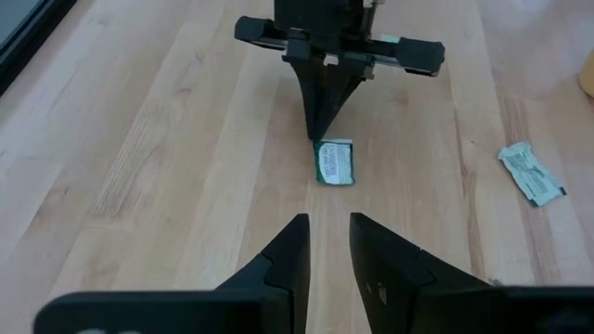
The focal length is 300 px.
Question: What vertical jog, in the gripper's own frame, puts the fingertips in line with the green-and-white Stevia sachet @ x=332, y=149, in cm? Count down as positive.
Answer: 2.3

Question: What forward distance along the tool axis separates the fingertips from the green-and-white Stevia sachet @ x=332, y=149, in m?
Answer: 0.175

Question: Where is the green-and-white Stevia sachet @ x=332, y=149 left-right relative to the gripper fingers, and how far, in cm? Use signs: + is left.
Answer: -2.0

